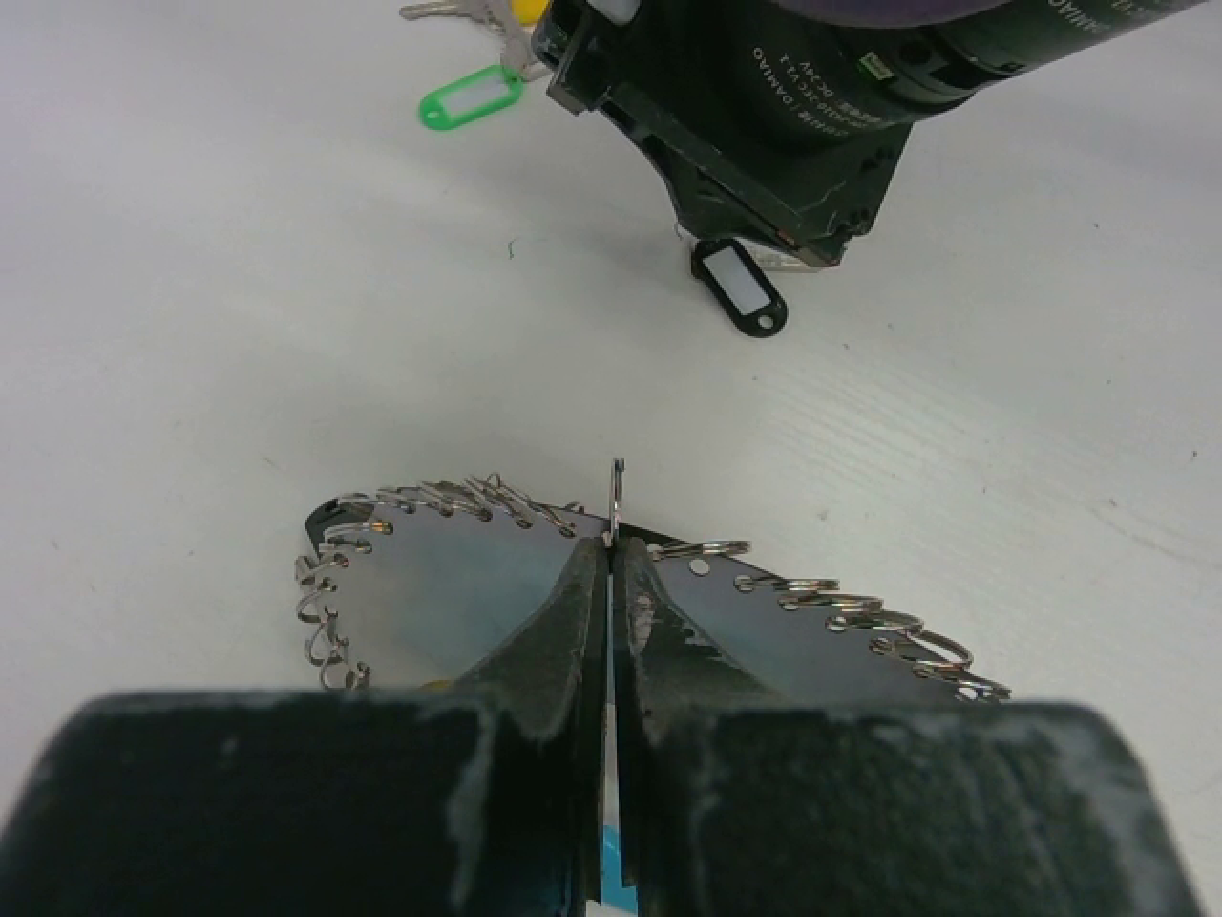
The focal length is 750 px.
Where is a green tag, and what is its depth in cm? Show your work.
Location: (489, 90)
Endpoints: (420, 119), (519, 77)
Span in pixels = √((519 − 420)² + (119 − 77)²) = 108 px
Physical span ≈ 4.8 cm
Depth = focal length × physical span / span in pixels = 750 × 4.8 / 108 = 33.3 cm
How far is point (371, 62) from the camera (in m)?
0.339
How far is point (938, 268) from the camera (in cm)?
29.8
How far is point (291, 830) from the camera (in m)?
0.030
